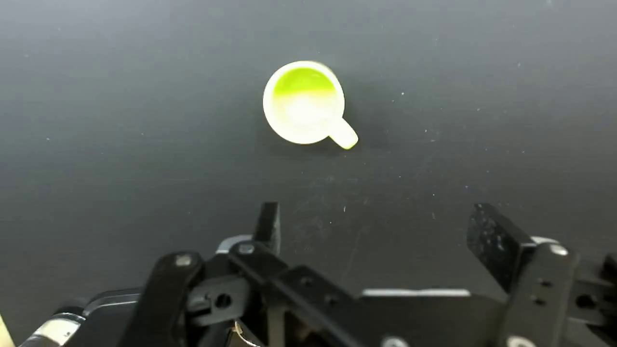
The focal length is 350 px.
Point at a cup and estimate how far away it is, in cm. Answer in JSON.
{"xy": [303, 102], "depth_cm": 46.4}
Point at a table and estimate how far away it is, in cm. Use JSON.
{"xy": [144, 193], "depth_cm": 52.2}
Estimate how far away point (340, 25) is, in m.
0.437
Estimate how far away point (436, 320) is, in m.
0.087
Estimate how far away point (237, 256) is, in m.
0.111
